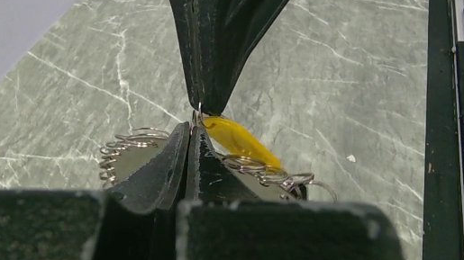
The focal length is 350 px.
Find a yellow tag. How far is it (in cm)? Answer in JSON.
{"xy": [224, 130], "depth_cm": 15.8}
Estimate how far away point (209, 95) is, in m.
0.143
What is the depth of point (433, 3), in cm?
53.8
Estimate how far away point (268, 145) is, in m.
0.435
